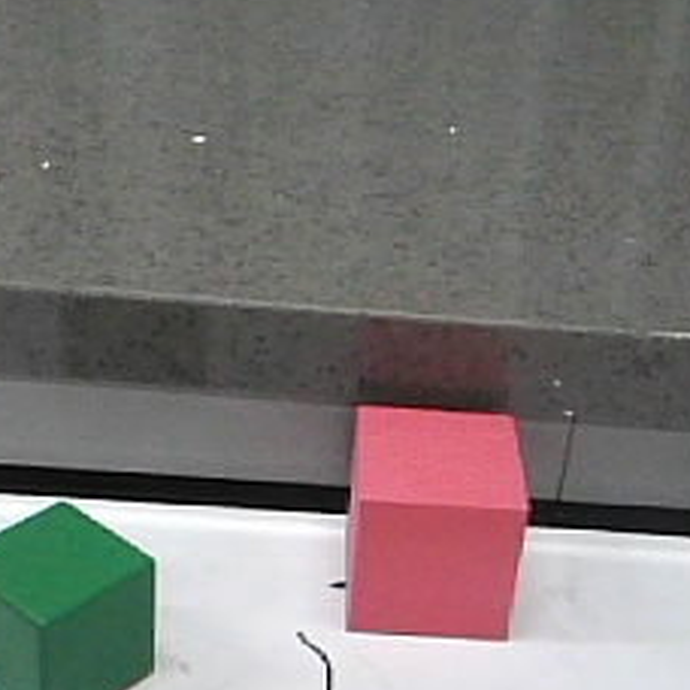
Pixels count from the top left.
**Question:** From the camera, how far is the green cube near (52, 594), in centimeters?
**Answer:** approximately 46.7 cm

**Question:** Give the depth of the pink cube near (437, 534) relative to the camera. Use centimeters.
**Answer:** approximately 51.1 cm

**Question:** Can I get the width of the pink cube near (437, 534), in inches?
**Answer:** approximately 2.3 in

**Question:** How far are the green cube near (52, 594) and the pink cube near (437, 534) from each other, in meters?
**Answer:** approximately 0.132 m

